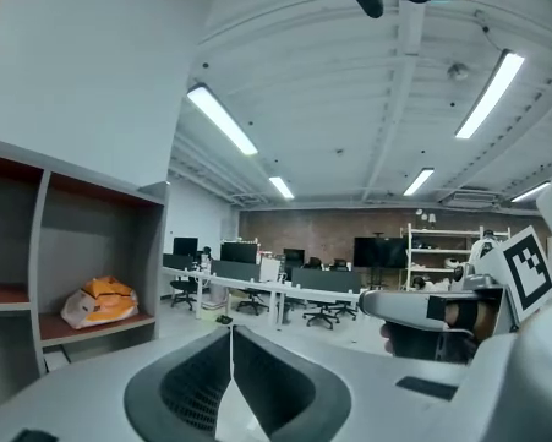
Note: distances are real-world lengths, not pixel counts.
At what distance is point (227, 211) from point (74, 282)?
5408 mm

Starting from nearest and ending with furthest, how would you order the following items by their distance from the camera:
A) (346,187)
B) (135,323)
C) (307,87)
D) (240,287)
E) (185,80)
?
(135,323)
(185,80)
(307,87)
(240,287)
(346,187)

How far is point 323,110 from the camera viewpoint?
2.273 metres

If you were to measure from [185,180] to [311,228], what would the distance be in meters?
3.555

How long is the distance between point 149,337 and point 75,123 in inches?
22.51

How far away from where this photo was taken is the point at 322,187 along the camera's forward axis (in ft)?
16.053

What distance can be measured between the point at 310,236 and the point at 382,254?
6.272 ft

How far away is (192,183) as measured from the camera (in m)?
4.300

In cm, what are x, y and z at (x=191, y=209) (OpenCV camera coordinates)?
(-207.7, -29.8, 425.1)

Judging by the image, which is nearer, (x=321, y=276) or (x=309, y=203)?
(x=321, y=276)

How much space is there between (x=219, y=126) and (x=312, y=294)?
2219mm

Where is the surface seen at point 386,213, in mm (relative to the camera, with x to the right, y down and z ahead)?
(2951, -220, 4807)

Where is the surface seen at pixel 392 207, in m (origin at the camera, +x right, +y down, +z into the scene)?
(3.135, -0.385, 4.797)

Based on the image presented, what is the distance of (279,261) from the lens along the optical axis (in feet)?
8.454

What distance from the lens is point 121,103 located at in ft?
1.199

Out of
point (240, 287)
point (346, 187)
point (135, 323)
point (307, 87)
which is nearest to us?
point (135, 323)

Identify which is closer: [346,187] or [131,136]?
[131,136]

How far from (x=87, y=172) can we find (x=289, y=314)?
3962 millimetres

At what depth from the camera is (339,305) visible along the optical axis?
386.6cm

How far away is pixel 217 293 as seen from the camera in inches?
113.66

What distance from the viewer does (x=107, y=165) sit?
342mm

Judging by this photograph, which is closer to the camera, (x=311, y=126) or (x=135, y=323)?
(x=135, y=323)

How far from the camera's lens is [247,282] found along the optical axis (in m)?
2.461
